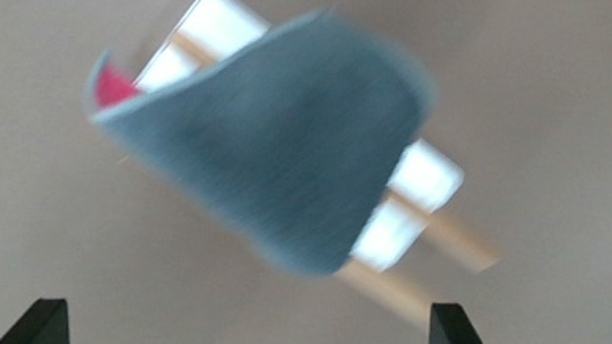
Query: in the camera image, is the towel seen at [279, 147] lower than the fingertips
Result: No.
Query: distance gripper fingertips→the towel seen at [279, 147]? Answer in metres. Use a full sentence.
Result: The gap from the gripper tips to the towel seen at [279, 147] is around 0.138m.
